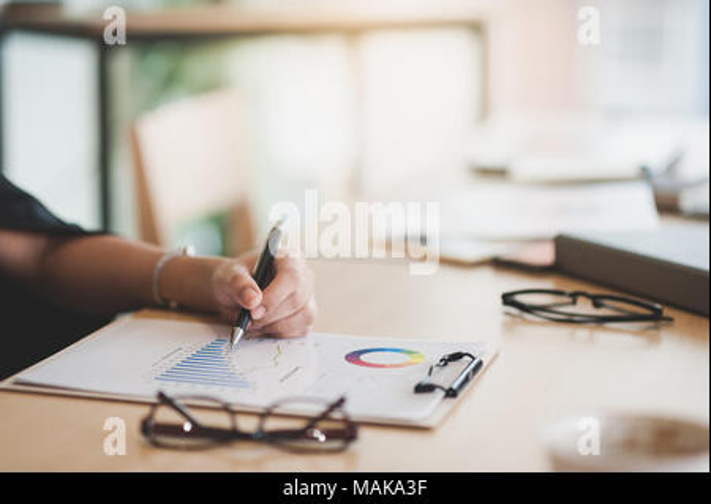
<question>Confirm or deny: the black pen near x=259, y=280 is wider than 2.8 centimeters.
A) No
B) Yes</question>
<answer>A</answer>
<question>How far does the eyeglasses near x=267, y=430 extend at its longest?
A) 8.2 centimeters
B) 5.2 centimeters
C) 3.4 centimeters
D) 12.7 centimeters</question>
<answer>D</answer>
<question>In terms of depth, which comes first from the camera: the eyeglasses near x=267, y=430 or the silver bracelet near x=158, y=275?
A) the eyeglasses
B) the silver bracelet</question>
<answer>A</answer>
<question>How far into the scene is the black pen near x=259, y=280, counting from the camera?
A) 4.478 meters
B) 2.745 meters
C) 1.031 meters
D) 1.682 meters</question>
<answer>C</answer>
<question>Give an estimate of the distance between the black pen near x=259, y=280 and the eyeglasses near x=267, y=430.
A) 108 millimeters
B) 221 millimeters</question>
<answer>B</answer>
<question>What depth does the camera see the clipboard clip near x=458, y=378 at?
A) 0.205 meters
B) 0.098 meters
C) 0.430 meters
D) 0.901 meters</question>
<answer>D</answer>
